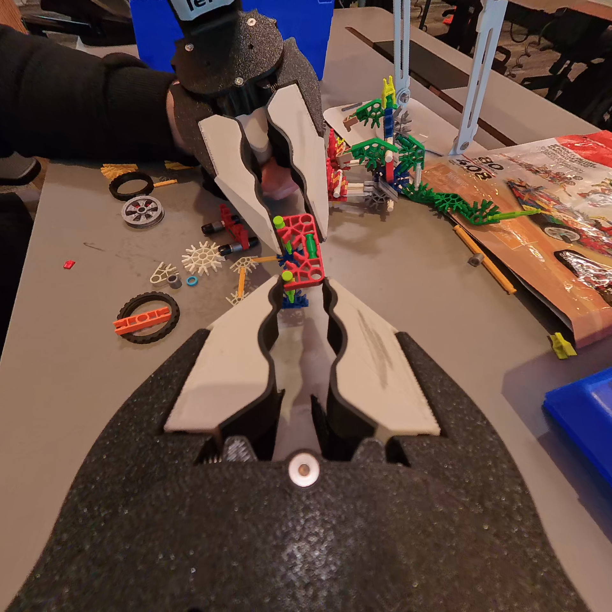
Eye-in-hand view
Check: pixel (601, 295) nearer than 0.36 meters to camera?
yes

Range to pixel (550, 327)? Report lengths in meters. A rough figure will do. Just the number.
0.21

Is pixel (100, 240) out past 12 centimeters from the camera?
yes

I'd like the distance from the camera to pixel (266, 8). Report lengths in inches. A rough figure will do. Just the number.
14

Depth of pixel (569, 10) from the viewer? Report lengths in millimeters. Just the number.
1146

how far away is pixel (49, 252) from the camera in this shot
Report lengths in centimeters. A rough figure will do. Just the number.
24

